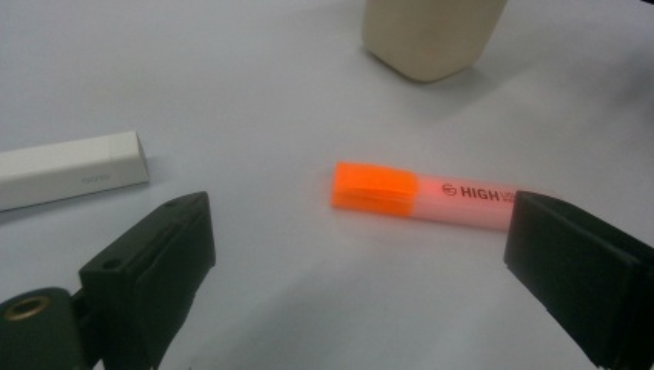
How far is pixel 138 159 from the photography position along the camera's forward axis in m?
0.16

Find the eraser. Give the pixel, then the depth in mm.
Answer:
(68, 171), 146 mm

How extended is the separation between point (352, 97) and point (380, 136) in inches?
1.65

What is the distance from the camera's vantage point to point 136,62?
23.6 cm

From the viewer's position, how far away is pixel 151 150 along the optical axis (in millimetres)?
183

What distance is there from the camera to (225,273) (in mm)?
141

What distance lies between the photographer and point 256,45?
26.8 centimetres

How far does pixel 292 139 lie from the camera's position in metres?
0.20

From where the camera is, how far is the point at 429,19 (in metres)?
0.21

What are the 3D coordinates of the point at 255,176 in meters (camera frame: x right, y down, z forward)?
(-0.038, -0.005, 0.178)

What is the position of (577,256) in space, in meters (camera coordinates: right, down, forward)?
(0.052, 0.015, 0.069)

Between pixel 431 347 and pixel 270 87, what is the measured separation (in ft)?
0.61

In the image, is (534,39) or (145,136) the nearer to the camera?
(145,136)

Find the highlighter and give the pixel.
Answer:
(432, 195)

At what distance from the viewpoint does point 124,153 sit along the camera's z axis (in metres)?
0.15

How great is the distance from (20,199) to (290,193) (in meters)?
0.12

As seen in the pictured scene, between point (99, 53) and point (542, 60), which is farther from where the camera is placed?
point (542, 60)

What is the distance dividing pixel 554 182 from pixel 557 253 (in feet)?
0.50

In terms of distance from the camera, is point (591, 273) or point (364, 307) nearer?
point (591, 273)
